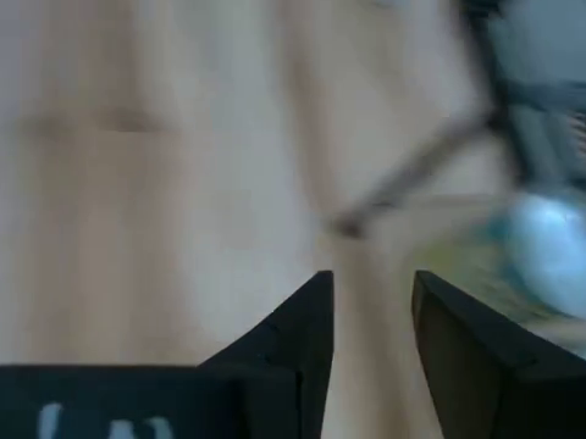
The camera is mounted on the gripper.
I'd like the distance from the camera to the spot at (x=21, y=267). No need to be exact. 10 inches
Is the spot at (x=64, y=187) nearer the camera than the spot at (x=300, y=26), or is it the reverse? The spot at (x=64, y=187)
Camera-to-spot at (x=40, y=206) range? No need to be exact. 10 inches
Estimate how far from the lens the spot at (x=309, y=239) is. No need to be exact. 12 inches
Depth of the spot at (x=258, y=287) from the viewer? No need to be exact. 11 inches
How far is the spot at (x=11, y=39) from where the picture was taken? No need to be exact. 11 inches
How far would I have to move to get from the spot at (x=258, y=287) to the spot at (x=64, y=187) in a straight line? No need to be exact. 5 inches
